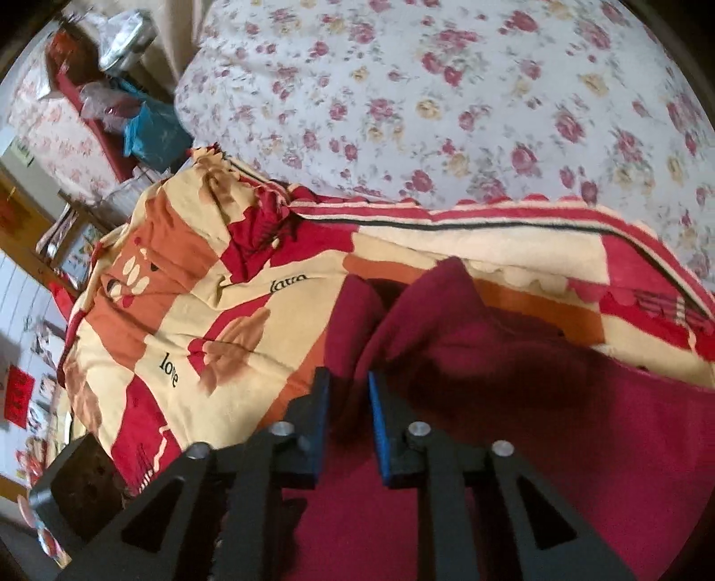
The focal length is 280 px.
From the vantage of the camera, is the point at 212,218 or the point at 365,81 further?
the point at 212,218

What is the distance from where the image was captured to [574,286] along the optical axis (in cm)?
17.4

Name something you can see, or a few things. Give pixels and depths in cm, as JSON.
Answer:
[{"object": "maroon garment", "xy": [513, 403], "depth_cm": 12.5}, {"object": "floral bedsheet", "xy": [447, 103], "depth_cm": 19.3}, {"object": "blanket", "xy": [201, 322], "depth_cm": 33.9}]

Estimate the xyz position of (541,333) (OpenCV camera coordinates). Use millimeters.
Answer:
(130, 18, 148)

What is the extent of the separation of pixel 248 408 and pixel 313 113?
1.153 feet

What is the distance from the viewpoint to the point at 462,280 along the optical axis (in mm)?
138

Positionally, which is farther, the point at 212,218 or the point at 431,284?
the point at 212,218

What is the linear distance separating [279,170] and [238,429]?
35.0 centimetres

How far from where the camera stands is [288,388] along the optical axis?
0.221 meters

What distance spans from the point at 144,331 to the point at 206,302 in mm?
108

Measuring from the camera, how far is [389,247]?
27.6cm

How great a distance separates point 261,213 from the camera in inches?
14.54

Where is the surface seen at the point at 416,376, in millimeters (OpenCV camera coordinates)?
(37, 37, 136)

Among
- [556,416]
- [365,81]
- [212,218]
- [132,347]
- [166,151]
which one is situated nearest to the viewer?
[556,416]

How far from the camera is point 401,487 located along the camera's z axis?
0.210 ft

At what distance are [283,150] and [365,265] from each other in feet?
0.741

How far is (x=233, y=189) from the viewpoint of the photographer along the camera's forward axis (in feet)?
1.244

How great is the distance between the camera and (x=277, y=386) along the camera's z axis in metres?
0.225
